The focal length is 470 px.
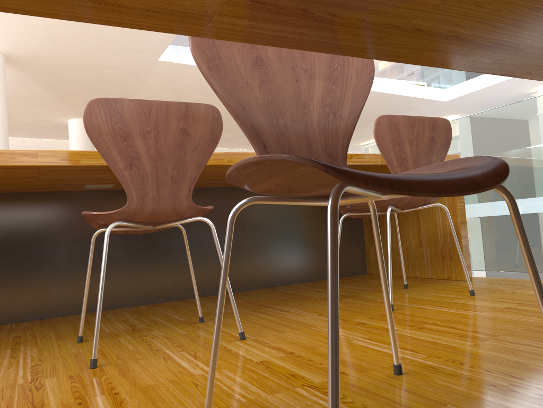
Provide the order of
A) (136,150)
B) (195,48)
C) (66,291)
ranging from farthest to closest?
(66,291) → (136,150) → (195,48)

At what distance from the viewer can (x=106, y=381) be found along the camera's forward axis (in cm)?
106

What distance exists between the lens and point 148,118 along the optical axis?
4.23 ft

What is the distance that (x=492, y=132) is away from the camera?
2224mm

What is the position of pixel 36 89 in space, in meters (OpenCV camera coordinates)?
(-3.46, -1.68, 6.92)

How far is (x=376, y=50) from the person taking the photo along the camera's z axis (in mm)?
683

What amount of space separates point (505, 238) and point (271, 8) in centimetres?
202

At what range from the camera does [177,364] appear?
1.15 m

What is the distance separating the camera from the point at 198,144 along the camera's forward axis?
136 cm

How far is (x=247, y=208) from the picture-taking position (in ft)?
8.32

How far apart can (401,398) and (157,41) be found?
5.80 m

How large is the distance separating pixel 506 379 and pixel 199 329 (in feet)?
3.20

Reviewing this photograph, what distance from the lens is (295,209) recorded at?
2.67 metres

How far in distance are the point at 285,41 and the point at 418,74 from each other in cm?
1084

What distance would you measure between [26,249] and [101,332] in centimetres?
67

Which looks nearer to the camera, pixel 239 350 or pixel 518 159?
pixel 239 350

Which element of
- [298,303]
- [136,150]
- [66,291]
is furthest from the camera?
[66,291]

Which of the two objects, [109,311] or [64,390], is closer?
[64,390]

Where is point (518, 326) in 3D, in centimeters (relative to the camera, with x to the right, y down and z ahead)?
(67, 33, 127)

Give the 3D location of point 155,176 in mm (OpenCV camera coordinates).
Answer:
(-324, -76, 1310)

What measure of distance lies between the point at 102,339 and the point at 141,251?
0.77 meters

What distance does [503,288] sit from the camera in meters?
1.92

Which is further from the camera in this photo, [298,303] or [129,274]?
[129,274]
